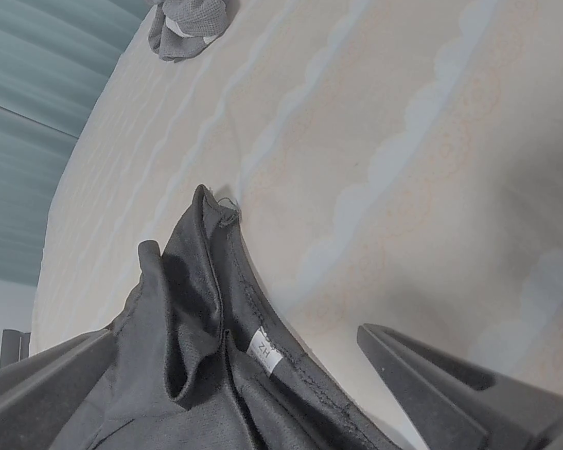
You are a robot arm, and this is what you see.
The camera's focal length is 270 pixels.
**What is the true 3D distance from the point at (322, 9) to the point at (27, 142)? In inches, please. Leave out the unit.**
68.7

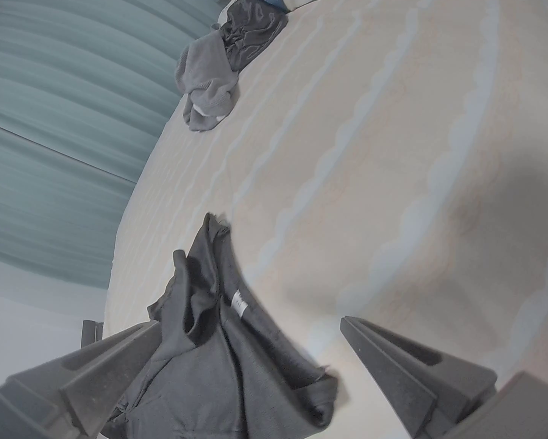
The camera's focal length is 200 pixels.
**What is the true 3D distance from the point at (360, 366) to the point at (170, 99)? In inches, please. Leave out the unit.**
63.9

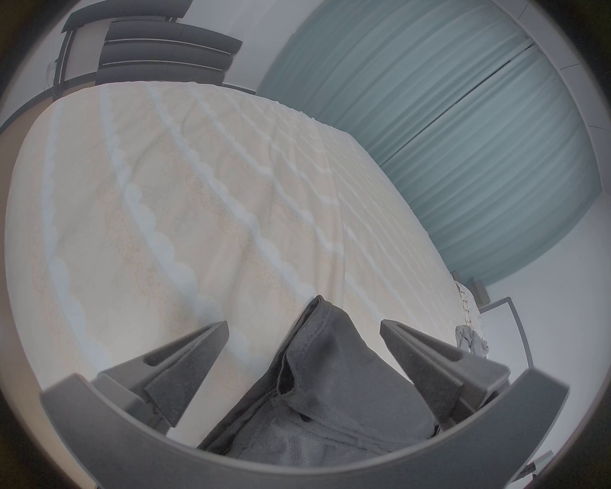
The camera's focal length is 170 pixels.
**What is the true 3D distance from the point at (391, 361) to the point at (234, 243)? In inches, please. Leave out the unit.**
9.6

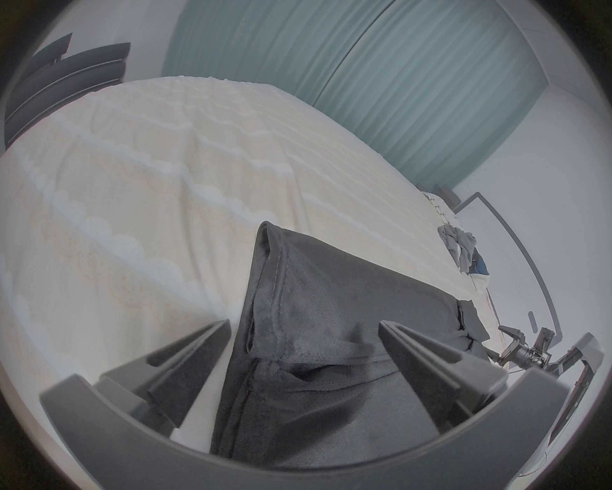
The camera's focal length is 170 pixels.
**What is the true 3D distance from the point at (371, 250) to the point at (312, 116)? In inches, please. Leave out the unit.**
27.2

